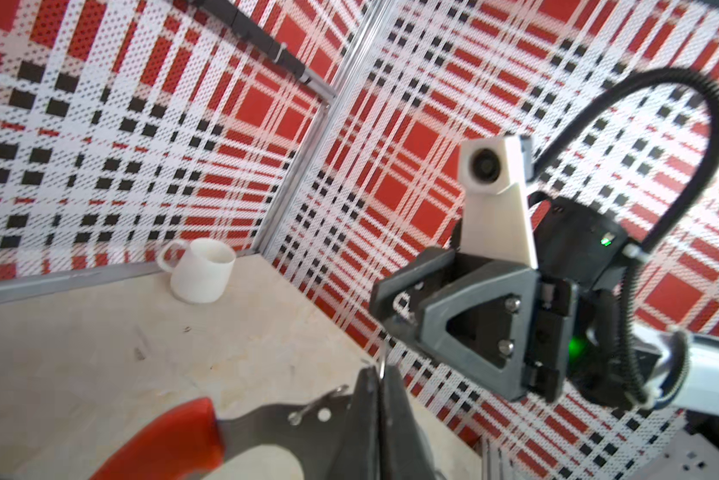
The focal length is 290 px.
Which horizontal direction must the white mug itself travel to be centred in the picture?
1: right
2: left
-> 1
Is the white mug narrow enough to go between the gripper's fingers at their full opening of 10 inches?
1: No
2: Yes
-> 2
